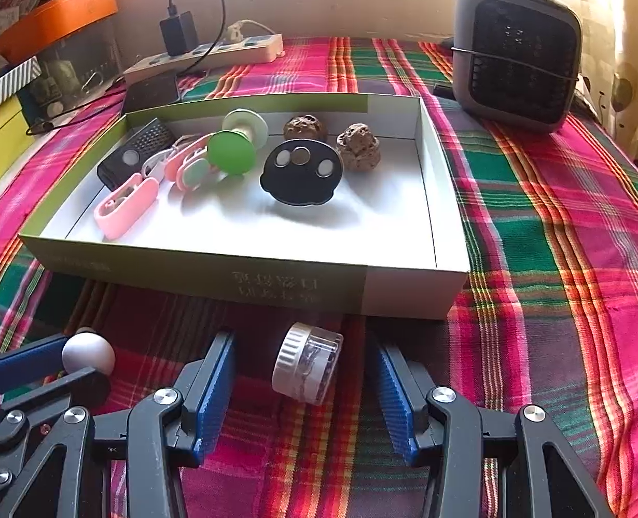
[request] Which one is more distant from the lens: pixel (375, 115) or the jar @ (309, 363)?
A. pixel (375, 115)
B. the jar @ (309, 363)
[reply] A.
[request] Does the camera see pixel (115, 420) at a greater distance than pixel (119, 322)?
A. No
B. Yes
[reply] A.
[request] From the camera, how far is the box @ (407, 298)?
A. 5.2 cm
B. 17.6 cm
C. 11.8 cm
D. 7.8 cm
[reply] C.
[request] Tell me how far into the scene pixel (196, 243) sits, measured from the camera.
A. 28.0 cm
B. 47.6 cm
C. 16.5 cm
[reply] C.
